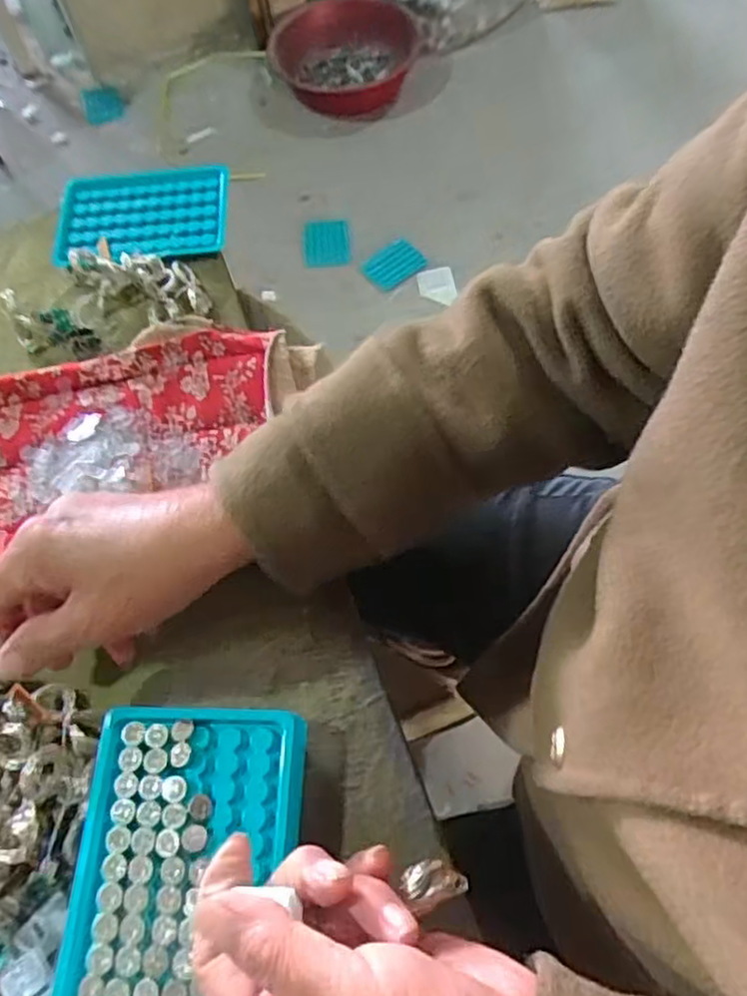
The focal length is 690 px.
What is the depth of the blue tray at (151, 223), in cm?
53.7
